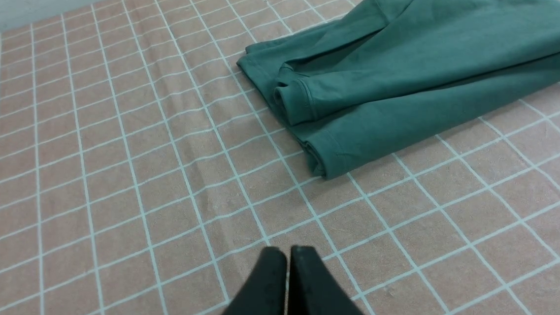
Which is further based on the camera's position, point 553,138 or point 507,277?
point 553,138

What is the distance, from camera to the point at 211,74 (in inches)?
21.43

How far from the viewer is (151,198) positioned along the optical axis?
0.426m

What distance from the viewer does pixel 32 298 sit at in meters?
0.370

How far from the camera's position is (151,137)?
1.592 feet

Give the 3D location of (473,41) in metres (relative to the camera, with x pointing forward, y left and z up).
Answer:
(0.449, -0.193, 0.116)

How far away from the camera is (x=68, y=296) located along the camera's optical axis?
1.204 feet

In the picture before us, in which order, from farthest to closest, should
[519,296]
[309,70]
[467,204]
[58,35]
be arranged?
[58,35], [309,70], [467,204], [519,296]

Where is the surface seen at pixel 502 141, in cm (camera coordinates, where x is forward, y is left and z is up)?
(40.7, -20.2, 1.4)

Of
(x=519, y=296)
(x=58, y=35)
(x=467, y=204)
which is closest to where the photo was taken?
(x=519, y=296)

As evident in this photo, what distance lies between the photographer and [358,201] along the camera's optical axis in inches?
15.24

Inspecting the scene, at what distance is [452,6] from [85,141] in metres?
0.434

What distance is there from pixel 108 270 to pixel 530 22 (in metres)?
0.463

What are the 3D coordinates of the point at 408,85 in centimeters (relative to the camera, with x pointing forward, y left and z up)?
(42.3, -12.1, 6.8)

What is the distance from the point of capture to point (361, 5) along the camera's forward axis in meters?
0.512

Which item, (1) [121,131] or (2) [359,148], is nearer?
(2) [359,148]

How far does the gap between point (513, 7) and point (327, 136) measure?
260 millimetres

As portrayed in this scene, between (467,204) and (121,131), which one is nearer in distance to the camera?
(467,204)

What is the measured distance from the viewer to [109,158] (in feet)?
1.548

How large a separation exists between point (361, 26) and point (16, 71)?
0.470 metres

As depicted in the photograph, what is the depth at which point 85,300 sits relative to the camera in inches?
14.25

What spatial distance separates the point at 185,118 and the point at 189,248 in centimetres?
16.8

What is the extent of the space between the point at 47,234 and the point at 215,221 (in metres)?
0.161
